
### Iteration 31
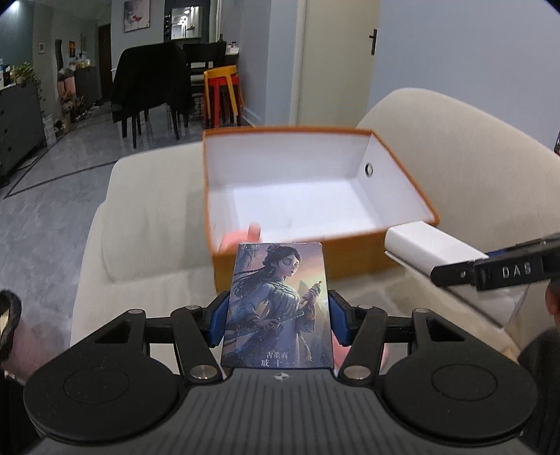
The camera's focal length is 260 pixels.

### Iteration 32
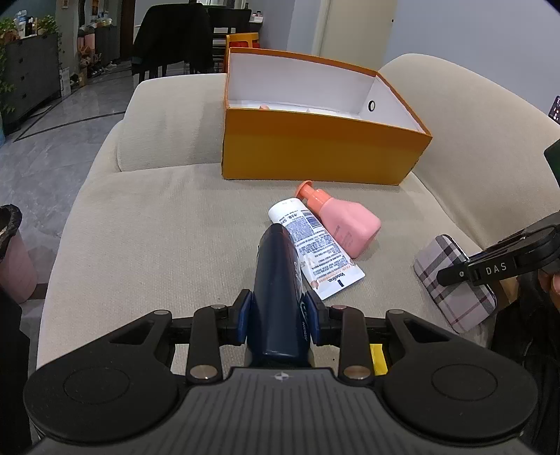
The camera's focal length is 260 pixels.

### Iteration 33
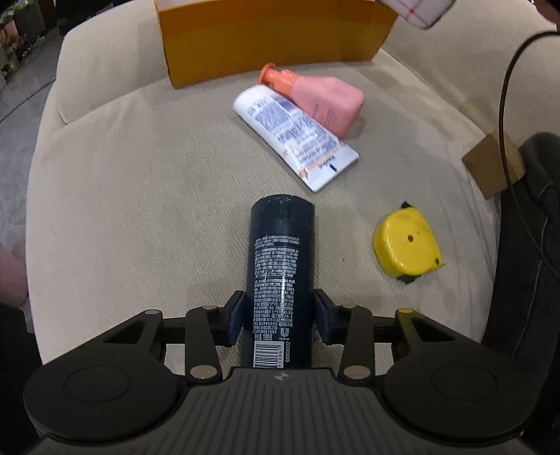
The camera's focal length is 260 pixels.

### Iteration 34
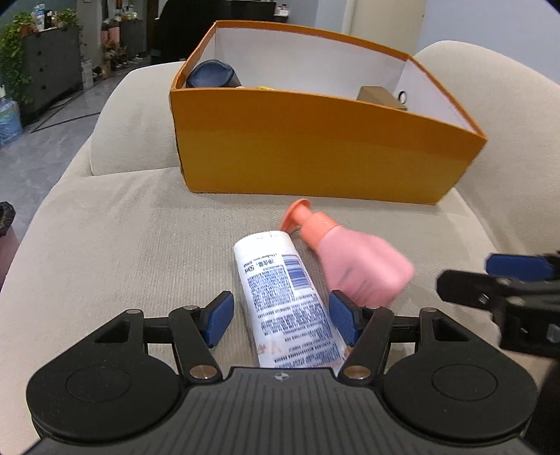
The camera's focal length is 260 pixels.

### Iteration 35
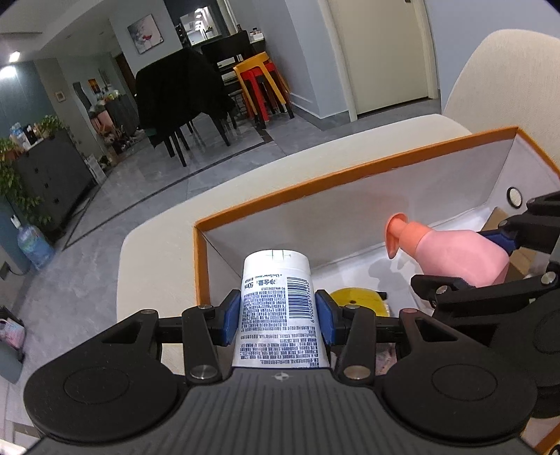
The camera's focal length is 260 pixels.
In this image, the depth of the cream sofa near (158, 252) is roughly 0.32 metres.
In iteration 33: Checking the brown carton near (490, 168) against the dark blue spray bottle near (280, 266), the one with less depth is the dark blue spray bottle.
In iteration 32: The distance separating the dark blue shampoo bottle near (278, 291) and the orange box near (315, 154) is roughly 0.24 metres.
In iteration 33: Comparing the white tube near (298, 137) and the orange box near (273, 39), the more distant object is the orange box.
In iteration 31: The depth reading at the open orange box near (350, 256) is 0.30 metres.
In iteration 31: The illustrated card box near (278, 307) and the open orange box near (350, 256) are 0.20 metres apart.
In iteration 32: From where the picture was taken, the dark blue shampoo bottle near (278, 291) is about 0.13 metres away.
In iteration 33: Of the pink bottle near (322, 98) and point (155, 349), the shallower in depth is point (155, 349).
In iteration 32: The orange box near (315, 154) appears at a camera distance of 0.33 metres.
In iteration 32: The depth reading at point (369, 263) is 0.27 metres.
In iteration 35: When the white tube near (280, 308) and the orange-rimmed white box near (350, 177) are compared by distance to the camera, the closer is the white tube.
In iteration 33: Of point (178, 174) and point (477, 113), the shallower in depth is point (178, 174).
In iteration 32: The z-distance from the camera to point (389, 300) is 0.24 metres.
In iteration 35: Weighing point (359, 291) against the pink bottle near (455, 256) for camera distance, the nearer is the pink bottle near (455, 256).
